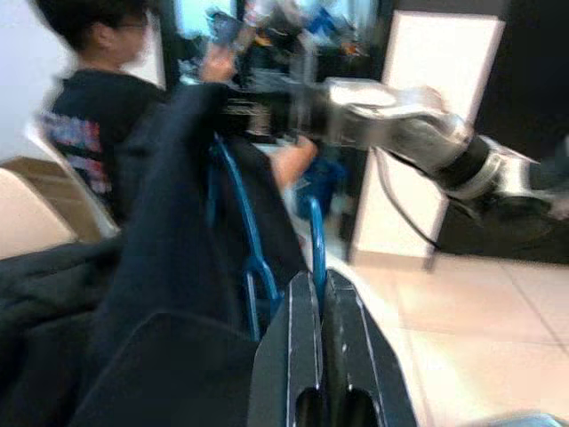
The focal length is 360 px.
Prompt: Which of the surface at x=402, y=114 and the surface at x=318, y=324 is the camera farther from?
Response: surface at x=402, y=114

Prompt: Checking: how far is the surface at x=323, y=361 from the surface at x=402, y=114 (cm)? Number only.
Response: 28.0

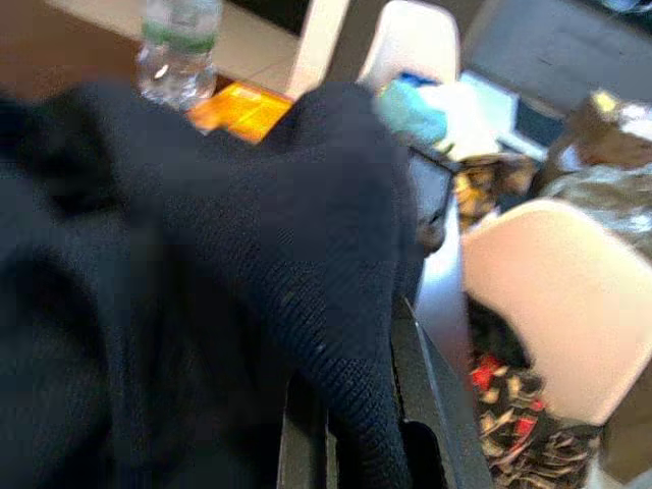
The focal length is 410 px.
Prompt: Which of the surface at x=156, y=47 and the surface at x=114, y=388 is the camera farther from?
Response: surface at x=156, y=47

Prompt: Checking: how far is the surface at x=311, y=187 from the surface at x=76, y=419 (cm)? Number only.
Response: 6.4

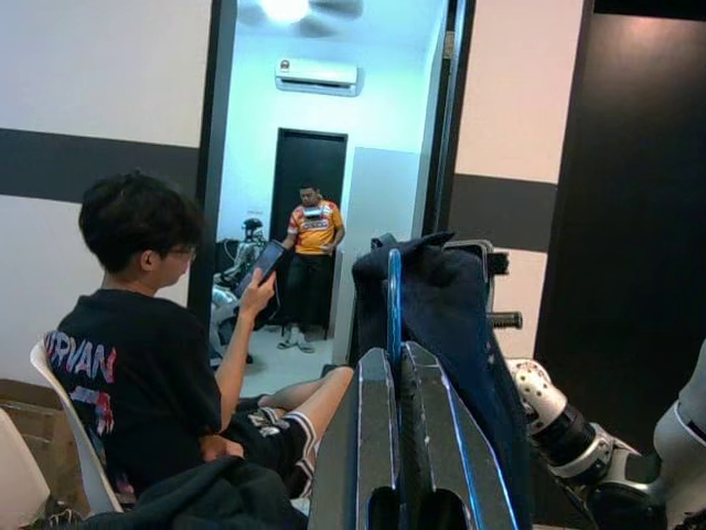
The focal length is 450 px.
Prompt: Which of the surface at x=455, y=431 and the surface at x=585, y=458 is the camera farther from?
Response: surface at x=585, y=458

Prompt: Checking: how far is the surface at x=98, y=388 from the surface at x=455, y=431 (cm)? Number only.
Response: 92.2

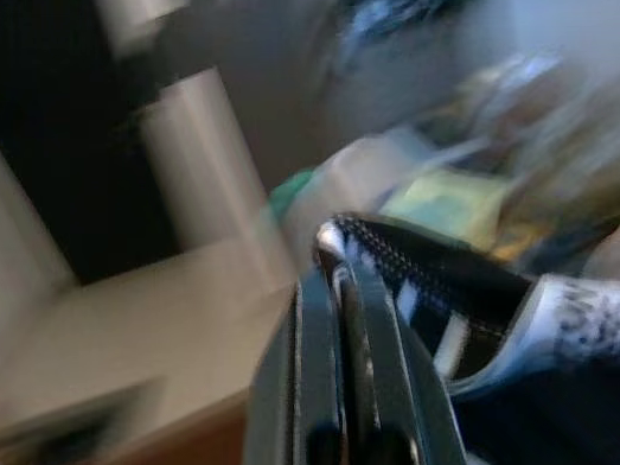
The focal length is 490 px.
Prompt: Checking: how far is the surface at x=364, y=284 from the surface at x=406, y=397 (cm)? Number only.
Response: 2.6

